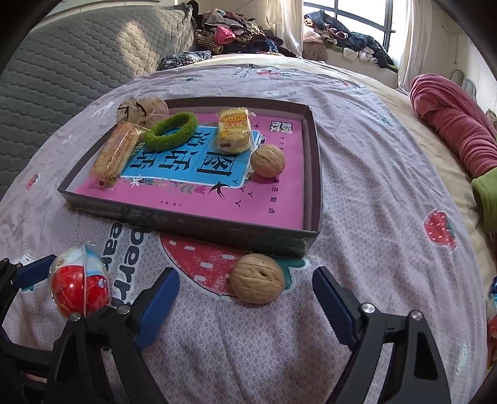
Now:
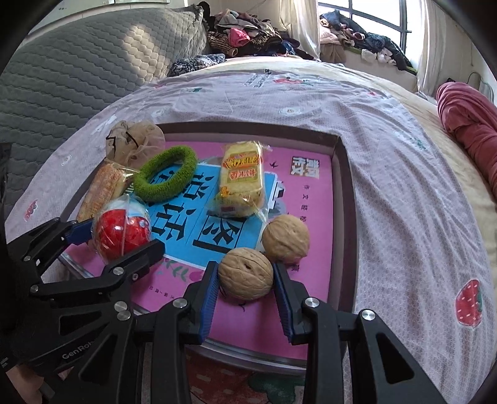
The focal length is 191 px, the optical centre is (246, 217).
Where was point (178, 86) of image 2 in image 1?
[170, 77]
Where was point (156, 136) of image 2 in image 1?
[162, 107]
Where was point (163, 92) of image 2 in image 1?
[157, 82]
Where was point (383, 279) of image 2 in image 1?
[348, 195]
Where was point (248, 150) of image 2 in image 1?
[239, 112]
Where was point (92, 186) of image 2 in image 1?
[109, 140]
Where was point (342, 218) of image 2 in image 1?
[309, 152]
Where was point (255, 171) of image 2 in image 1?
[244, 122]
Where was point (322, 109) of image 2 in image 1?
[296, 92]
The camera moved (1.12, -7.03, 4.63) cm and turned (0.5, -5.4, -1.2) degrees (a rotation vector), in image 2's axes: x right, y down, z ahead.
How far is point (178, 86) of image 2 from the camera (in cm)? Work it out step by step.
Match in image 1: (170, 77)
Lens distortion: too large to triangulate
Depth ≈ 45.3 cm
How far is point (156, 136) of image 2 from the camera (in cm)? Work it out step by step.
Match in image 1: (162, 107)
Lens distortion: too large to triangulate
Depth ≈ 21.5 cm
